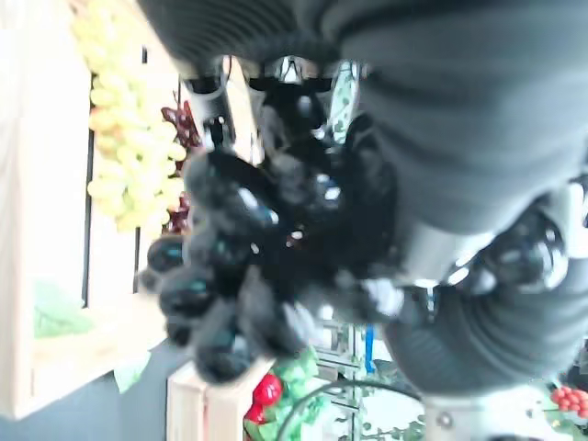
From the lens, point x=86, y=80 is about 35.2 cm away.
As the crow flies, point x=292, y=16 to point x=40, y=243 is 37.9 cm.
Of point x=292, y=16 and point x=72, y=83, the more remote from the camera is point x=72, y=83.
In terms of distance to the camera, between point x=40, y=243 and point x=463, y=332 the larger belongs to point x=40, y=243.
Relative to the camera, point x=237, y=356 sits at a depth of 9.7 cm.
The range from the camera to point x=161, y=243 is 10.7 cm.
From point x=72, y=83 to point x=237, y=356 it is 40.4 cm.
